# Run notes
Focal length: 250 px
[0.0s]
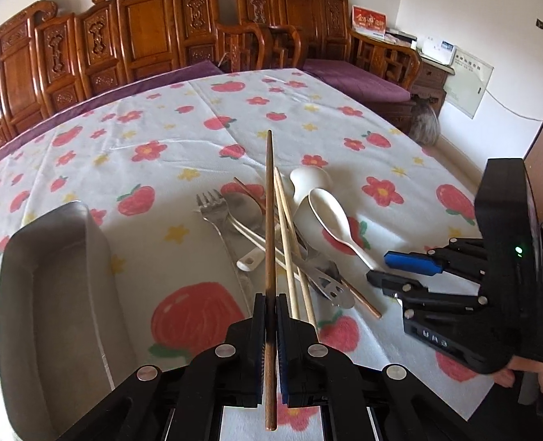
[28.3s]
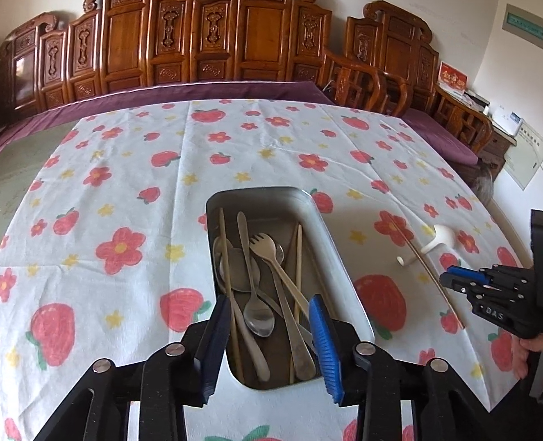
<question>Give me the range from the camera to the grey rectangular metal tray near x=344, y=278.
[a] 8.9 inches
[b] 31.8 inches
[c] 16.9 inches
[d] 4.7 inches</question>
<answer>a</answer>
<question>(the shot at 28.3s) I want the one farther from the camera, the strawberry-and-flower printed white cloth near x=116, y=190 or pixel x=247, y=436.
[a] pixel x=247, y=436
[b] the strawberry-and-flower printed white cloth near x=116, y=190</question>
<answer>b</answer>
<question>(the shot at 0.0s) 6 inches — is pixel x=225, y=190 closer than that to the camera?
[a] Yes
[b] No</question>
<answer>b</answer>
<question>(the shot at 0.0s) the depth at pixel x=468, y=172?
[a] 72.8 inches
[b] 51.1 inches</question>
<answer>b</answer>
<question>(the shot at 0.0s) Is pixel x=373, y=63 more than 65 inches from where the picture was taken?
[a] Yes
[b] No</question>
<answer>b</answer>
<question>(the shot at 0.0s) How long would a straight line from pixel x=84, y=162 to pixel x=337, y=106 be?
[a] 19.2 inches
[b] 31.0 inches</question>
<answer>a</answer>
